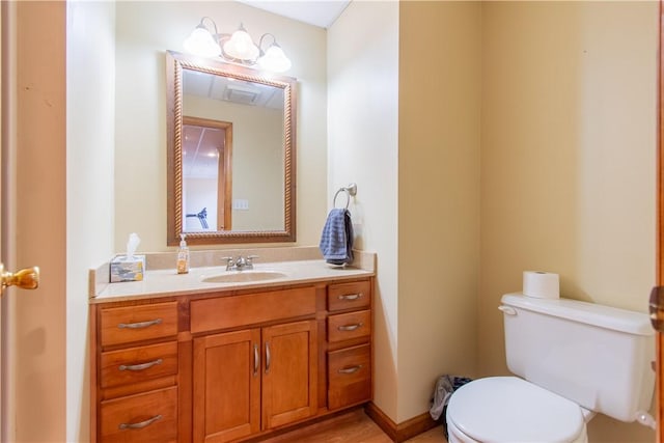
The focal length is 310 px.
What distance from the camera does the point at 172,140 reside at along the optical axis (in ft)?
5.61

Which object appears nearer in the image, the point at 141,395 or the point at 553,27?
the point at 141,395

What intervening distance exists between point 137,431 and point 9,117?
1143 millimetres

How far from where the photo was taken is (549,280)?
136cm

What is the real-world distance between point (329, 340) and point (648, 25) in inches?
72.4

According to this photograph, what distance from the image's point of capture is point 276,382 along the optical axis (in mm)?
1440

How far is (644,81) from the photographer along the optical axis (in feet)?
3.85

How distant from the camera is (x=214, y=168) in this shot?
181 cm

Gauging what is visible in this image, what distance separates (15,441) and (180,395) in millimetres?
582

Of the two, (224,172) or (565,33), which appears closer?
(565,33)

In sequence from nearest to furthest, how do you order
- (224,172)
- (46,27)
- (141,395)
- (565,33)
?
(46,27) < (141,395) < (565,33) < (224,172)

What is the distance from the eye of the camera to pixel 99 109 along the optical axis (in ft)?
4.09

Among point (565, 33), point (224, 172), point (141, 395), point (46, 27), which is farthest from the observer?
point (224, 172)

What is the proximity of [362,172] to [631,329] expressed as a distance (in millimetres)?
1288

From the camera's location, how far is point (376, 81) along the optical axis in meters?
1.67

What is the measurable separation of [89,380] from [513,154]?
82.5 inches

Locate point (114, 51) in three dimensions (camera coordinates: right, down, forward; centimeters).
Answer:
(-110, -86, 158)

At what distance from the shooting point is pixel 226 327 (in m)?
1.34

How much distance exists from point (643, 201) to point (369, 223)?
3.66 feet

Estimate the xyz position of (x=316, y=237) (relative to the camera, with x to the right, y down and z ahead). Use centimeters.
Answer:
(-10, 11, 210)

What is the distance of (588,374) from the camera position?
1.15 meters

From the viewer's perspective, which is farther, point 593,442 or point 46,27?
point 593,442

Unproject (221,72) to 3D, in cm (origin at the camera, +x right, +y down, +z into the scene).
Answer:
(-64, -87, 181)
